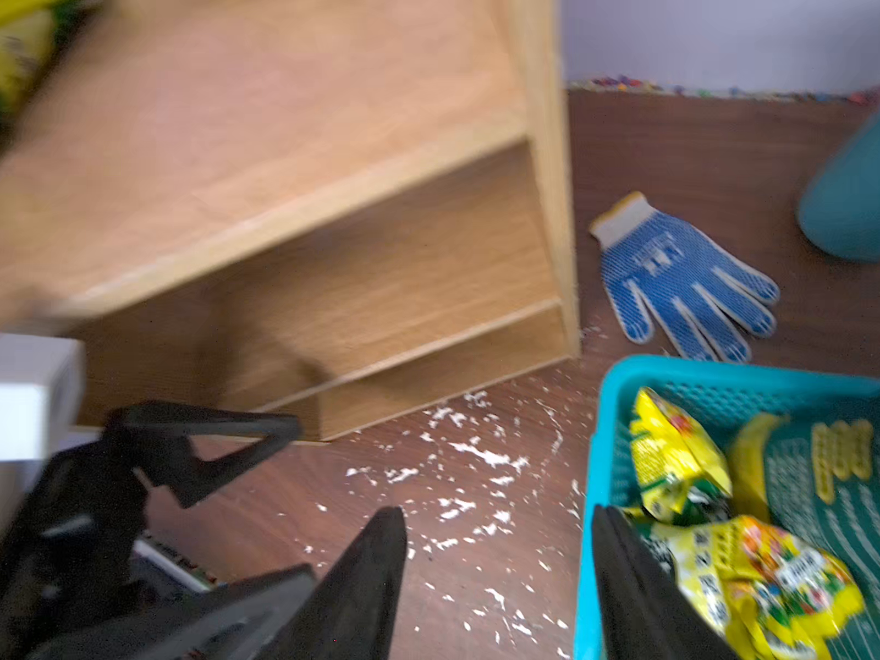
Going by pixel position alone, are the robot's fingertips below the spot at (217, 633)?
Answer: no
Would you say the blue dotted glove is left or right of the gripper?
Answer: right
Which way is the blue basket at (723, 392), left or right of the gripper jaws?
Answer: right
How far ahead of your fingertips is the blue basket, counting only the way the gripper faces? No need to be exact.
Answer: 18 cm
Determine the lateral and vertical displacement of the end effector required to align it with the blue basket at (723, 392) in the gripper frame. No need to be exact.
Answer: 18 cm to the right, then 9 cm down
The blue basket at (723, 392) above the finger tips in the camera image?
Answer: yes
